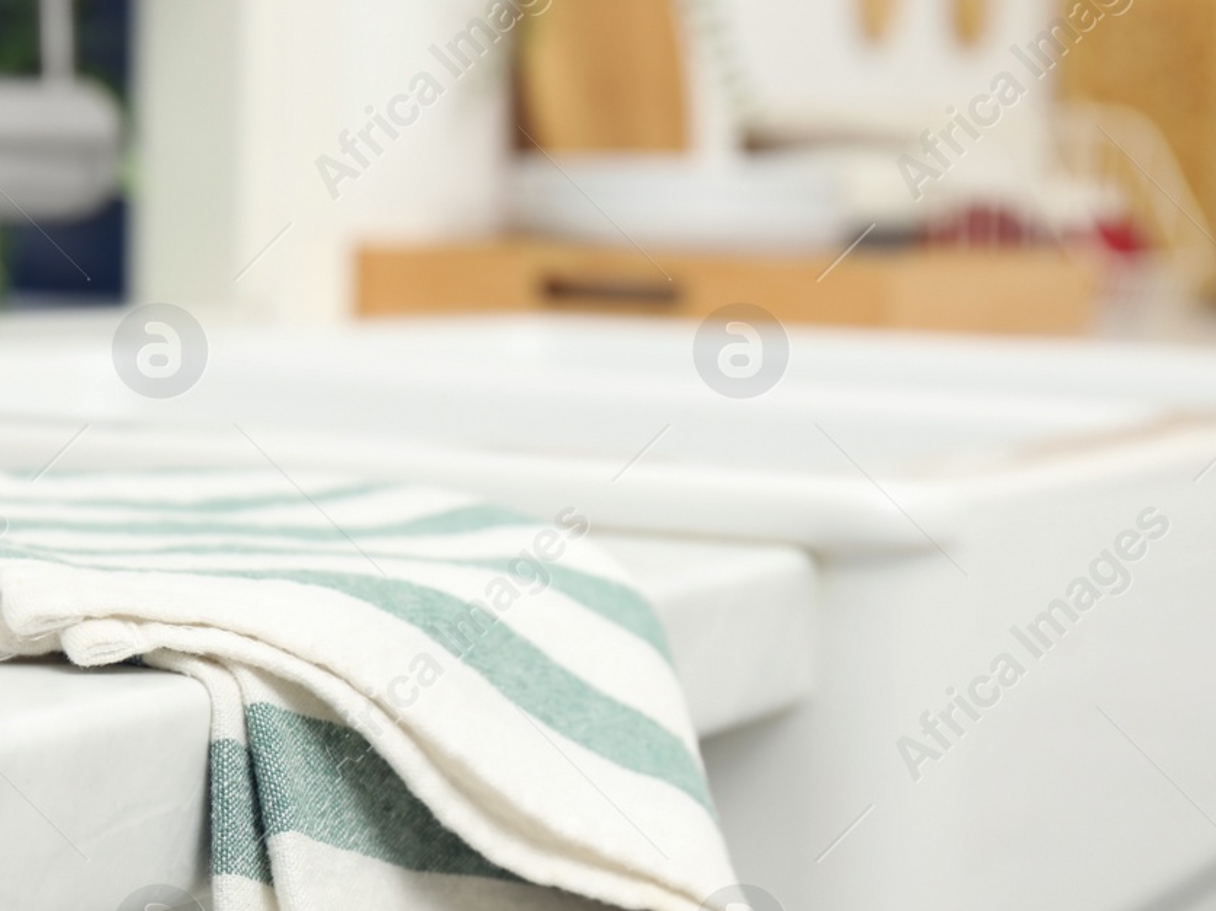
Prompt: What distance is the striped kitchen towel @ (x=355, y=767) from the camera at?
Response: 85.7cm.

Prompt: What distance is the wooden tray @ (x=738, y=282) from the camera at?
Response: 173.6cm.

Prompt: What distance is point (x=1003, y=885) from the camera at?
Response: 103.9cm.

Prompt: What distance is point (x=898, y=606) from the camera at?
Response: 101.1cm.

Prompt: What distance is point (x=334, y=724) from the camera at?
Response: 85.6cm.

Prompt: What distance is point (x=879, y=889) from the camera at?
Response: 100.7cm.

